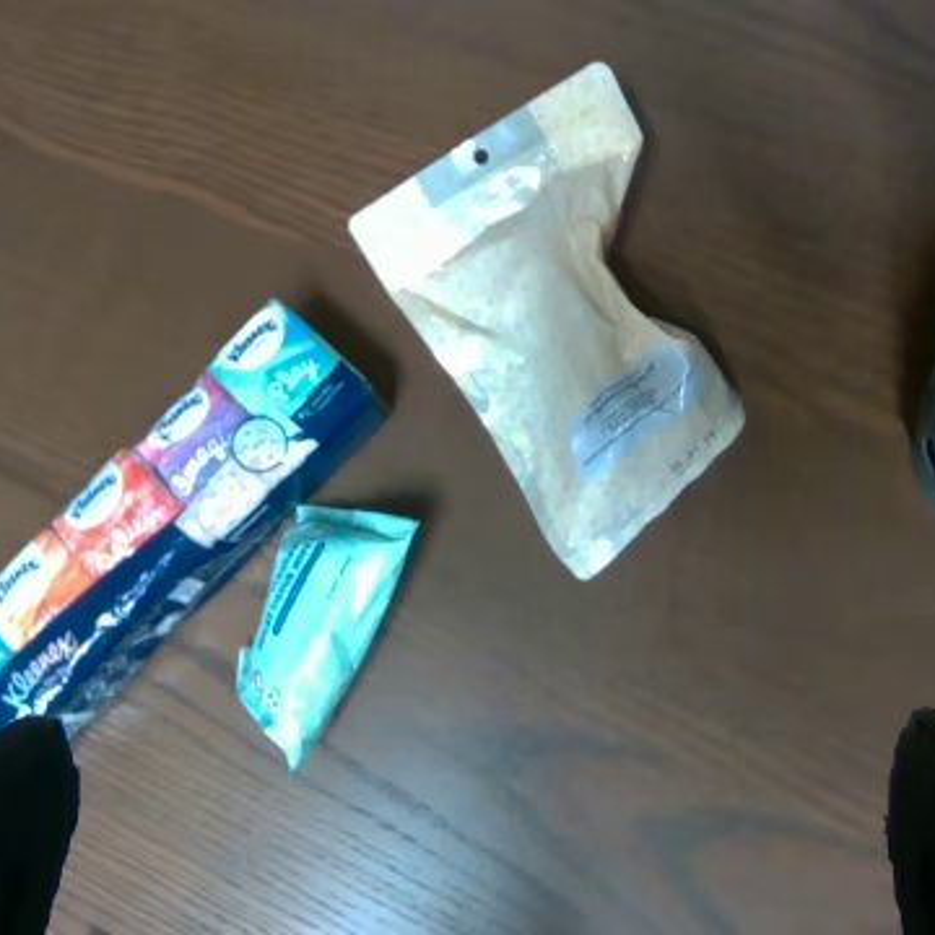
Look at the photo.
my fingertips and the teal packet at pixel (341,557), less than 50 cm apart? Yes.
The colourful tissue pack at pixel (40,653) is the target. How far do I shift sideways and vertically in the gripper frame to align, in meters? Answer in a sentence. In the end effector's frame, pointing the fingers straight at the colourful tissue pack at pixel (40,653) calls for a shift of 0.181 m left and 0.183 m down.
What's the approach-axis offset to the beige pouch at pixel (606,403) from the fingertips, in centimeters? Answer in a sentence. The approach depth from the fingertips to the beige pouch at pixel (606,403) is about 29.9 cm.
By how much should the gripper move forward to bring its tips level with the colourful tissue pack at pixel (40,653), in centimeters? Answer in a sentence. Along where the gripper points, the separation between its tips and the colourful tissue pack at pixel (40,653) is 25.0 cm.
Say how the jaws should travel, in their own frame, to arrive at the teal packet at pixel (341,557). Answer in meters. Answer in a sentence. The fingertips will meet the teal packet at pixel (341,557) after a gripper-frame move of 0.036 m left, 0.139 m down and 0.265 m forward.
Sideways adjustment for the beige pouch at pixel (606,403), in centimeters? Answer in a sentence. To line the gripper up with the beige pouch at pixel (606,403), it needs to move 8.8 cm right.
